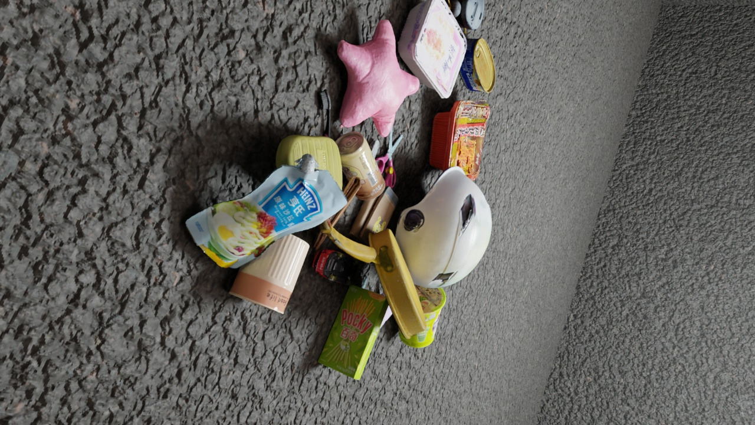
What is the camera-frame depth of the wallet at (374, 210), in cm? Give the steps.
Opposite edges: (389, 187), (363, 240)
Actual span across the view ≈ 11.2 cm
Span in the image = √((389 − 363)² + (240 − 187)²) = 59 px
Focal length ≈ 540 px
Depth = focal length × actual span ÷ span in the image = 540 × 11.2 ÷ 59 = 102.5 cm
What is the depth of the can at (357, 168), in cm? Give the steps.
Opposite edges: (345, 133), (373, 198)
Actual span across the view ≈ 12.1 cm
Span in the image = √((373 − 345)² + (198 − 133)²) = 71 px
Depth = focal length × actual span ÷ span in the image = 540 × 12.1 ÷ 71 = 92.0 cm
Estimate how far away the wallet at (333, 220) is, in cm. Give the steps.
Opposite edges: (358, 178), (315, 250)
Actual span across the view ≈ 13.6 cm
Span in the image = √((358 − 315)² + (250 − 178)²) = 84 px
Depth = focal length × actual span ÷ span in the image = 540 × 13.6 ÷ 84 = 87.4 cm
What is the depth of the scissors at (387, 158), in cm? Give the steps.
Opposite edges: (393, 129), (385, 183)
Actual span across the view ≈ 10.3 cm
Span in the image = √((393 − 385)² + (183 − 129)²) = 55 px
Depth = focal length × actual span ÷ span in the image = 540 × 10.3 ÷ 55 = 101.1 cm
